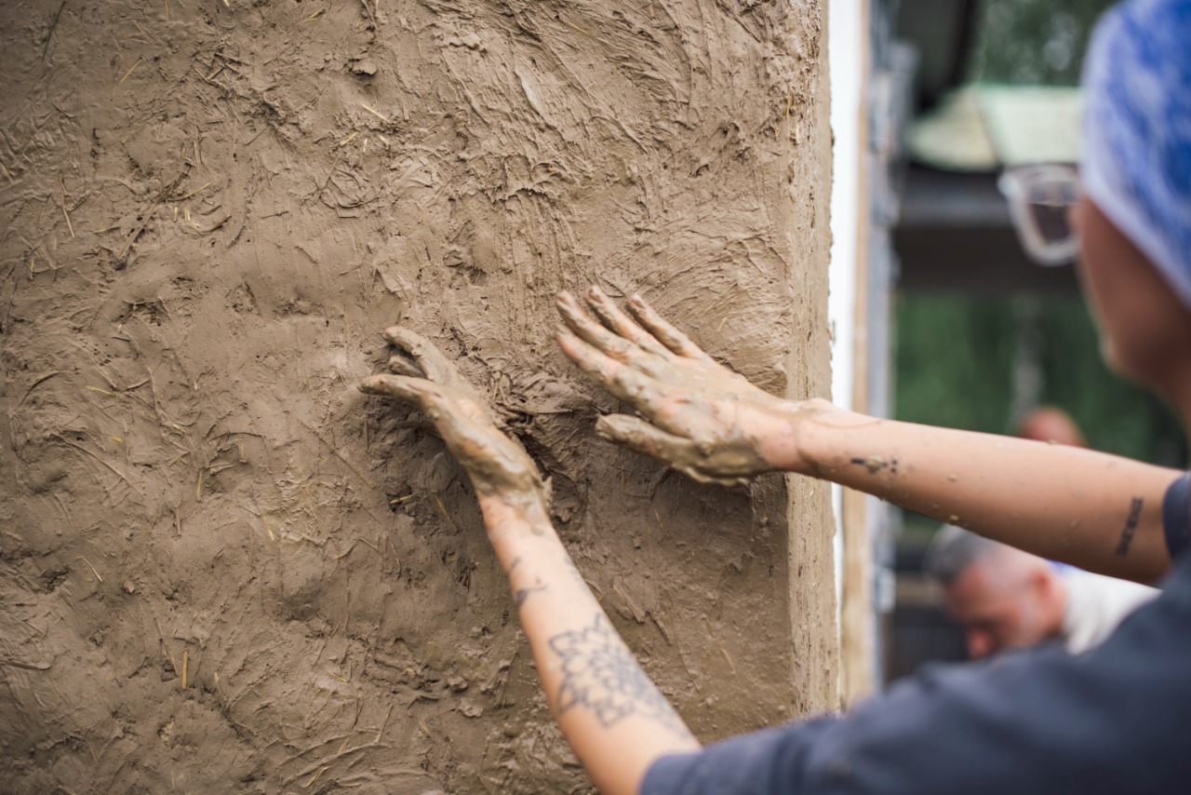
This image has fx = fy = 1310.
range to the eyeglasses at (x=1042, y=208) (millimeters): 634
